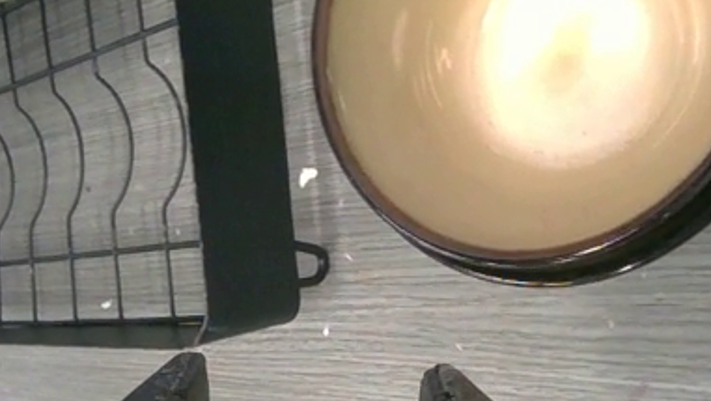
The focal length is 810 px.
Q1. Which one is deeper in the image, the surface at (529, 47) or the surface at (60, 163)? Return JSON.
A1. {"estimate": "surface at (60, 163)"}

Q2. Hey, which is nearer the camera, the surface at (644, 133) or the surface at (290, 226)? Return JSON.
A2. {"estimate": "surface at (644, 133)"}

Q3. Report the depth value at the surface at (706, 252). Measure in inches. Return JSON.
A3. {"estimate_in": 9.4}

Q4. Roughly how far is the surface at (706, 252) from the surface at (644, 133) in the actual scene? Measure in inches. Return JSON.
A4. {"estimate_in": 1.9}

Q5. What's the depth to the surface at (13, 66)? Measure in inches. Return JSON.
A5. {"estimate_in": 17.6}

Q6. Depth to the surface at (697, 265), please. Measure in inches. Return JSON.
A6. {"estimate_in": 9.4}

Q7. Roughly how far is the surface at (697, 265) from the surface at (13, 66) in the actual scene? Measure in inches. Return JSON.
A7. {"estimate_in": 14.4}

